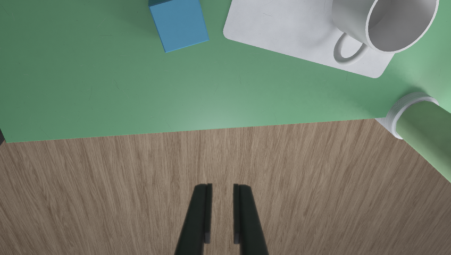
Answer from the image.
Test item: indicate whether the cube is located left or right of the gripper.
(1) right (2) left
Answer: 2
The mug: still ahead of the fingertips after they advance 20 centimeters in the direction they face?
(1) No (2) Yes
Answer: 2
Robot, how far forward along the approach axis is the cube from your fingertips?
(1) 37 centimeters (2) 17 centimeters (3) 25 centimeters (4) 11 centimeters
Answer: 3
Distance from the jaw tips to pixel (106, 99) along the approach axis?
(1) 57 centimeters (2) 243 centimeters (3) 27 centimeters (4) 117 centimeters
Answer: 3
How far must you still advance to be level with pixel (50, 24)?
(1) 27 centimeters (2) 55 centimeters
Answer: 1
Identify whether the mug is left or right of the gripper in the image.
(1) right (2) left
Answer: 1
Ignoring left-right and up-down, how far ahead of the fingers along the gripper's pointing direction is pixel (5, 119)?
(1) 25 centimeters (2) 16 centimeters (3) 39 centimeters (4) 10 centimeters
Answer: 1
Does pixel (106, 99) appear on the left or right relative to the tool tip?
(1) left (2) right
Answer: 1
